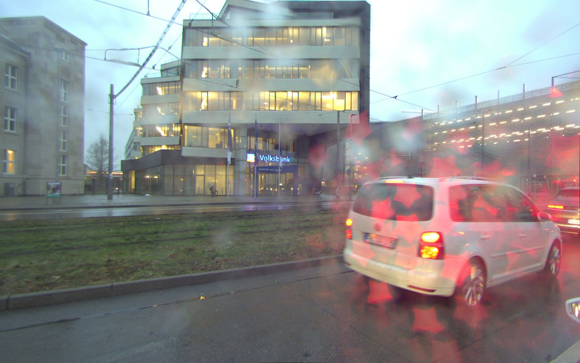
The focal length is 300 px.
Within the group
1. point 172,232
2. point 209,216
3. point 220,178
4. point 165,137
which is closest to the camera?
point 172,232

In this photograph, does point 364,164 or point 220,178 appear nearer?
point 364,164

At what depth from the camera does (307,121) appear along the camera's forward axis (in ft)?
115

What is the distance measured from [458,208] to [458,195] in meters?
0.26

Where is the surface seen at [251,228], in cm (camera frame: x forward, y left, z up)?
(902, 123, -130)

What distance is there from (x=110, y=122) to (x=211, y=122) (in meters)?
13.4

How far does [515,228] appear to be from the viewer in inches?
168

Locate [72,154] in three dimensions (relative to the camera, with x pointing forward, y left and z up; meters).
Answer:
(30.19, 22.27, 2.81)

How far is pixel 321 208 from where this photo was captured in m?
17.0

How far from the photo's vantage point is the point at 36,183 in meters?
26.5

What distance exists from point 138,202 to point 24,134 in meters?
17.9

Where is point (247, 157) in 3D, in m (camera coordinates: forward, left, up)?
(38.14, 5.71, 3.24)

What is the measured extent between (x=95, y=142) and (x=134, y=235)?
7786 cm

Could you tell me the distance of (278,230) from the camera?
869 centimetres

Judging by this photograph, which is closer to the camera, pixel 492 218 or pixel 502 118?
pixel 492 218

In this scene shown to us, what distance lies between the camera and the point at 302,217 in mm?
12183

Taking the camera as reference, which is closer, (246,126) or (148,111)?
(246,126)

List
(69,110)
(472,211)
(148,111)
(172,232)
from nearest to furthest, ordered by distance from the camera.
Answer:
(472,211) → (172,232) → (69,110) → (148,111)

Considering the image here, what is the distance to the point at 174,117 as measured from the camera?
173 ft

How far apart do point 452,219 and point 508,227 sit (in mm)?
1263

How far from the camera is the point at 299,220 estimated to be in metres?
11.2

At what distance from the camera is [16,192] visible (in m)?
26.0

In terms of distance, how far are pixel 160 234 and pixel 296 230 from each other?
3653 mm
